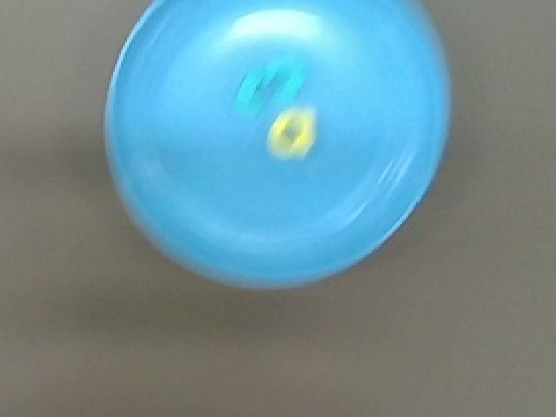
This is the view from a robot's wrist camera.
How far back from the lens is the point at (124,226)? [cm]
That's 51.0cm.
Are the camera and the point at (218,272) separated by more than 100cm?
No
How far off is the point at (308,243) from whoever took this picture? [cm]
About 50.8cm from the camera.
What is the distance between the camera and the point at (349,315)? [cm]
I'd say 54.0cm.
